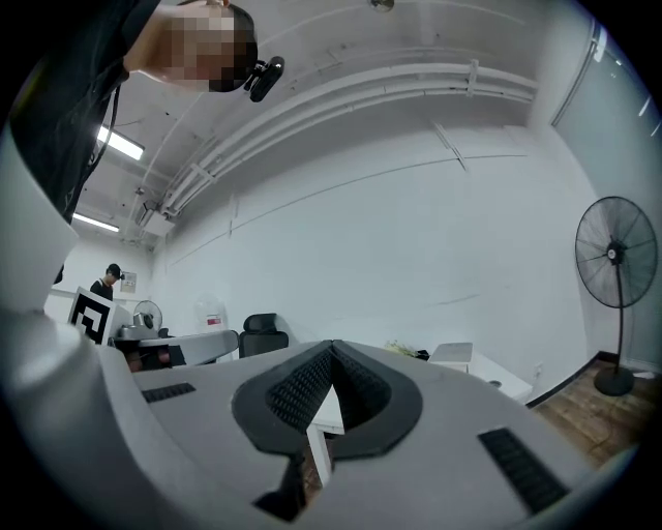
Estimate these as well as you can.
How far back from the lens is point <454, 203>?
Roughly 959 mm from the viewpoint.

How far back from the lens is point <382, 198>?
Roughly 1160 mm from the viewpoint.

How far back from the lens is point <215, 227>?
Roughly 1891 mm from the viewpoint.

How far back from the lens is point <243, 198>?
Roughly 1775 mm from the viewpoint.

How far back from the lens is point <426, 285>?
Roughly 941 mm from the viewpoint.

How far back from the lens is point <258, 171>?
Roughly 1804 mm from the viewpoint.

